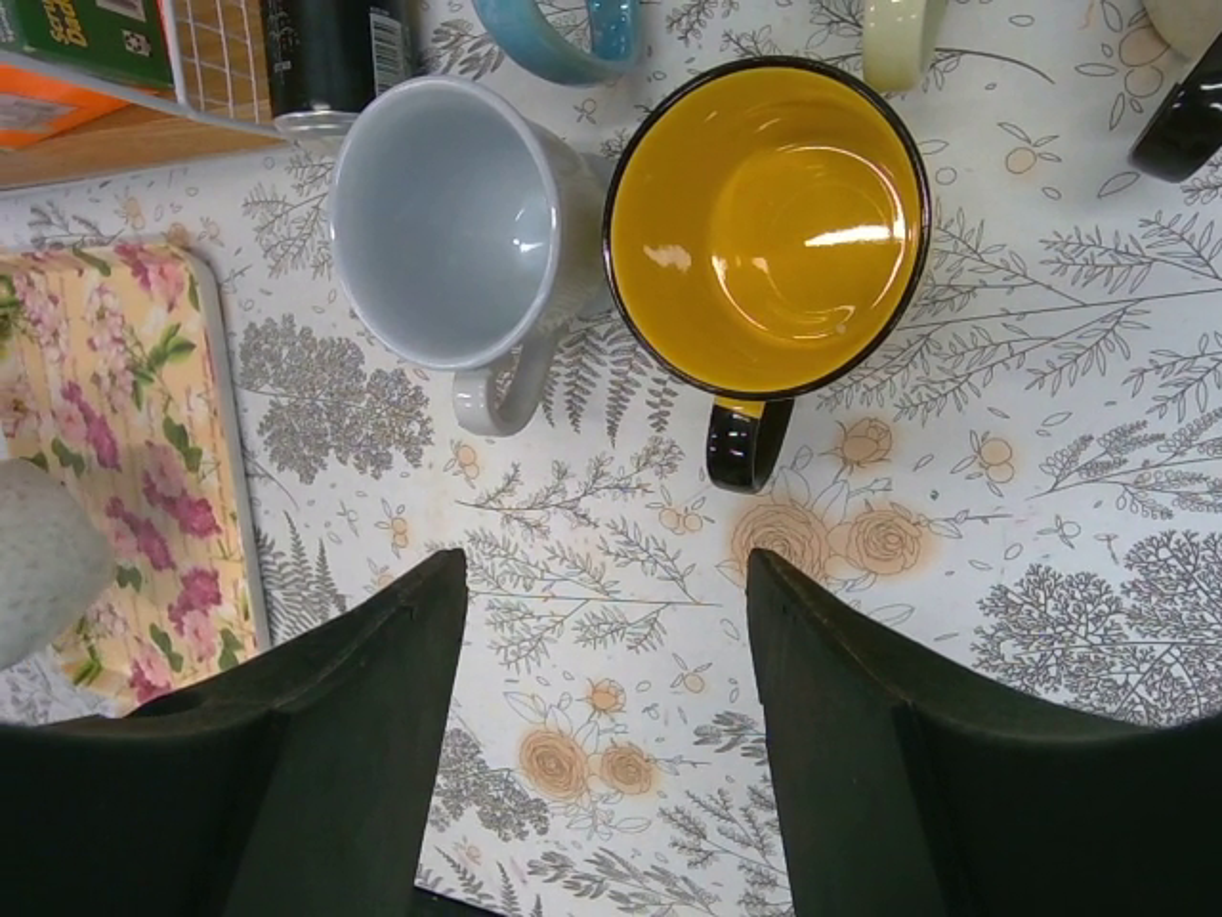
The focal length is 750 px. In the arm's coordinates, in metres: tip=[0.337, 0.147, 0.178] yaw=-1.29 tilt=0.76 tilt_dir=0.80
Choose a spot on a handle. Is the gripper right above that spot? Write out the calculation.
Handle: at (745, 428)
Going straight down, the gripper lands at: (732, 470)
Gap right in the image ~ 0.004 m
Gap up in the image ~ 0.013 m
Image right, in the arm's axes = (cos(yaw), sin(yaw)) = (cos(-1.29), sin(-1.29)) = (0.277, -0.961)
Image up, in the arm's axes = (-sin(yaw), cos(yaw)) = (0.961, 0.277)
Move = gap right * image right + gap up * image up = 0.004 * (0.277, -0.961) + 0.013 * (0.961, 0.277) = (0.014, 0.000) m
Goal = tip + move = (0.337, 0.147) + (0.014, 0.000) = (0.351, 0.147) m
Length of the move = sqrt(0.014**2 + 0.000**2) = 0.014 m
Lined up (within 0.02 m)? 0.014 < 0.02, so yes
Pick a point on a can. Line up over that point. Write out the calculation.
Can: at (337, 52)
Going straight down, the gripper lands at: (732, 470)
Gap right in the image ~ -0.166 m
Gap up in the image ~ 0.140 m
Image right, in the arm's axes = (cos(yaw), sin(yaw)) = (cos(-1.29), sin(-1.29)) = (0.277, -0.961)
Image up, in the arm's axes = (-sin(yaw), cos(yaw)) = (0.961, 0.277)
Move = gap right * image right + gap up * image up = -0.166 * (0.277, -0.961) + 0.140 * (0.961, 0.277) = (0.089, 0.198) m
Goal = tip + move = (0.337, 0.147) + (0.089, 0.198) = (0.426, 0.345) m
Length of the move = sqrt(0.089**2 + 0.198**2) = 0.217 m
Lined up before the move (within 0.02 m)? 0.217 >= 0.02, so no
